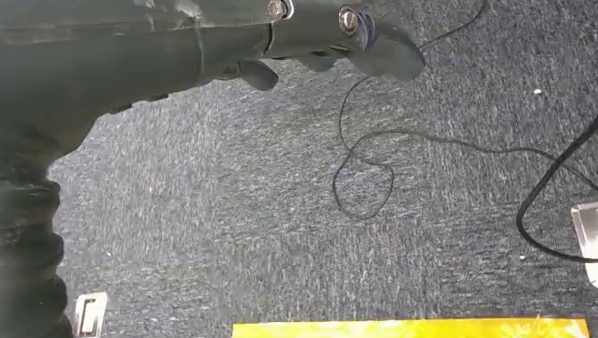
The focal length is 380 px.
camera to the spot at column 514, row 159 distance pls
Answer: Somewhere near 22.3 in.
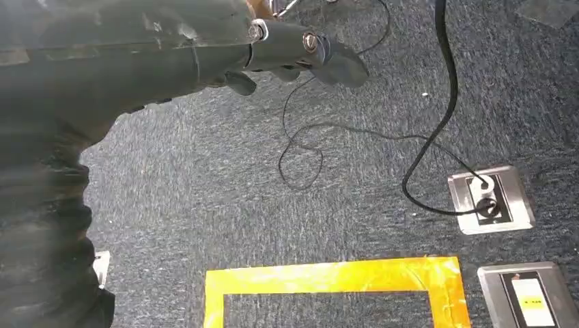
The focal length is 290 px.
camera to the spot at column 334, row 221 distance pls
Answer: Somewhere near 25.7 in.
